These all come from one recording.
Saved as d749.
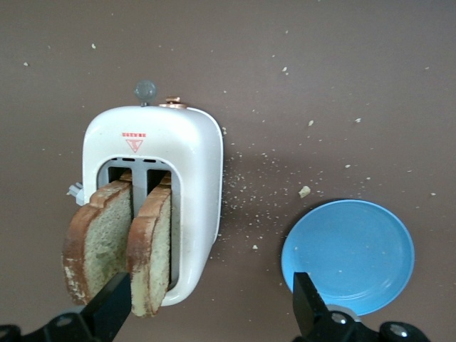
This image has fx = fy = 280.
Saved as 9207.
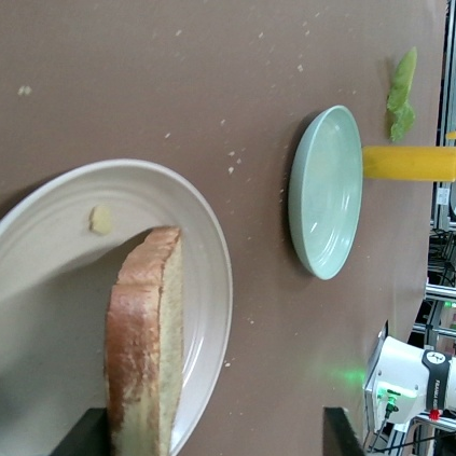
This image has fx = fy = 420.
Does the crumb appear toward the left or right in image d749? right
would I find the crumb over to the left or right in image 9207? left
